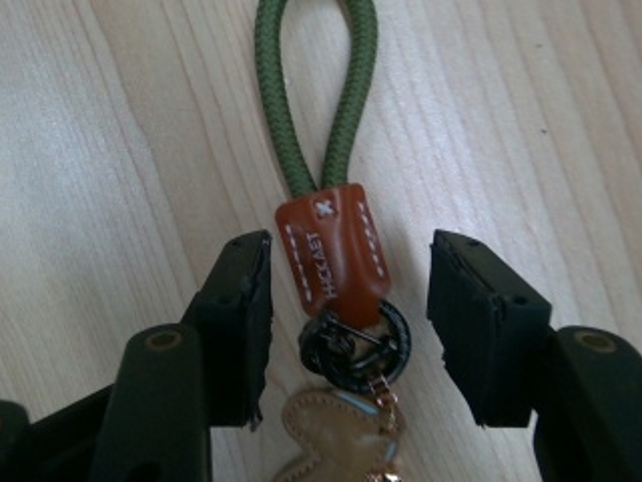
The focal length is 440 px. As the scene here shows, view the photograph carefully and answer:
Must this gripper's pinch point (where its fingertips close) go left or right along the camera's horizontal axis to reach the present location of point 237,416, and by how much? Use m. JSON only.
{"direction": "left", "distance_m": 0.021}

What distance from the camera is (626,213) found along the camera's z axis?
12.5 cm

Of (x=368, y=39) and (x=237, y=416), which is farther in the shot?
(x=368, y=39)

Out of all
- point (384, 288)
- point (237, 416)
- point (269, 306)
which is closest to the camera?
point (237, 416)

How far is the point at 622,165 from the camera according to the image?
4.90 inches

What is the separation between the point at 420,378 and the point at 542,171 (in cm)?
6.9

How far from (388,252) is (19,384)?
120 mm

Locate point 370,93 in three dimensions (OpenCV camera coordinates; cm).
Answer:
(1.4, -4.2, 12.5)

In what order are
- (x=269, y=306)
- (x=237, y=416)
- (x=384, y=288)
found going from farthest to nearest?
(x=384, y=288)
(x=269, y=306)
(x=237, y=416)

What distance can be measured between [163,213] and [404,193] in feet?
0.232

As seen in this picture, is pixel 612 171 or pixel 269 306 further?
pixel 612 171

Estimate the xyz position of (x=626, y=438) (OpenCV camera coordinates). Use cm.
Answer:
(3.5, 2.3, 5.0)

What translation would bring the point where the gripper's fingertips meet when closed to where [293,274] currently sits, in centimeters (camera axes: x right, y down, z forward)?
(-1.4, 0.3, 0.6)

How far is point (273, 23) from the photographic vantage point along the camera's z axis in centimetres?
11.9

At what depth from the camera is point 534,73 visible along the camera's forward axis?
0.406 feet

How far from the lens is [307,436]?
12.8 cm

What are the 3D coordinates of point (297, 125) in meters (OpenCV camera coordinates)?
(-0.007, -0.033, 0.126)

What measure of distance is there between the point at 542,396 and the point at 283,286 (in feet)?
0.247

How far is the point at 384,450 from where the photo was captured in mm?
126

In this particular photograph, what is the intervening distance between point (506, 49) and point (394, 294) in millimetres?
77

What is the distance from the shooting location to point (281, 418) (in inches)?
5.09

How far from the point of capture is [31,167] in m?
0.128

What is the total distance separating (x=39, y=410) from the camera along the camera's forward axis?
5.19 inches

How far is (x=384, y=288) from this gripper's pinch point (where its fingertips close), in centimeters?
1.3

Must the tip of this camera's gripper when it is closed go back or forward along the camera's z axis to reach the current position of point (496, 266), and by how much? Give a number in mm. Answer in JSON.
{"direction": "back", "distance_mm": 30}

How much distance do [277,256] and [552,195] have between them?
81 millimetres
